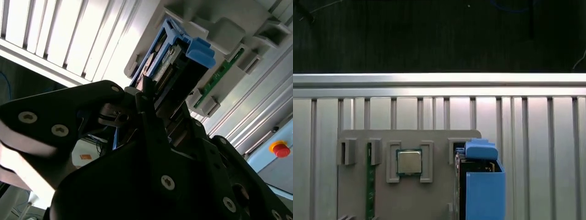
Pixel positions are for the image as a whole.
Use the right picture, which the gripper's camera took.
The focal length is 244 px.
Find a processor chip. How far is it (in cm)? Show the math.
Location: (410, 162)
Endpoints: (408, 149), (410, 174)
Apparent span = √((410 - 408)² + (174 - 149)²) = 25 px
Physical span ≈ 3.6 cm
Depth = focal length · physical span / apparent span = 244 · 3.6 / 25 = 35.1 cm
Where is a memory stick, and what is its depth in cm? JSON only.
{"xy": [370, 183], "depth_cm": 33.4}
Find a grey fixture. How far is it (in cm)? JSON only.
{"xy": [430, 214], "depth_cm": 35.0}
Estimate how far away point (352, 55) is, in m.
1.181
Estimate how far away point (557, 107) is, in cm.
37.3
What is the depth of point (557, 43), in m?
1.214
